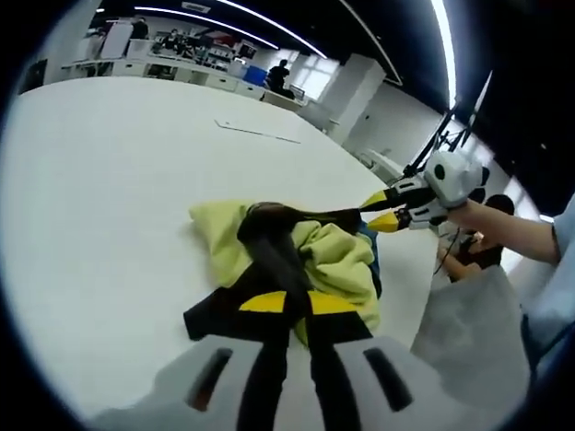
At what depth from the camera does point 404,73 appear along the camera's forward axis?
118.80 inches

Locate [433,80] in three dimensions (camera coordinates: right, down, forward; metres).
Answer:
(3.035, -2.822, 2.419)

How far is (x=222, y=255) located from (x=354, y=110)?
4.81 metres

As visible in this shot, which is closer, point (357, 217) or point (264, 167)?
point (357, 217)

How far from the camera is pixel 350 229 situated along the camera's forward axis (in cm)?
24.0

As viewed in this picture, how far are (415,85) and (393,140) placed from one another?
1.67 meters

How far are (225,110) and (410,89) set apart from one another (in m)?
5.42

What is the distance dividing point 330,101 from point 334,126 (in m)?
0.70

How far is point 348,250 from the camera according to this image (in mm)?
201

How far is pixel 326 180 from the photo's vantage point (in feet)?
1.51

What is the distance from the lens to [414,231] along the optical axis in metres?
0.53

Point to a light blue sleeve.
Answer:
(569, 236)

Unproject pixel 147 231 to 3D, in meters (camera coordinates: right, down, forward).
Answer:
(-0.134, 0.016, 0.150)

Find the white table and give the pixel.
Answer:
(102,179)

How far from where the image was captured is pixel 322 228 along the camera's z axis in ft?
0.59

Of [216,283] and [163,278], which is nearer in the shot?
[163,278]

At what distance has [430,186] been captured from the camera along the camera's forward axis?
0.24m

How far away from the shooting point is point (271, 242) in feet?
0.47

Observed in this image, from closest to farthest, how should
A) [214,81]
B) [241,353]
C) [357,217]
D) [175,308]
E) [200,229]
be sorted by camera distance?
[241,353] → [175,308] → [200,229] → [357,217] → [214,81]
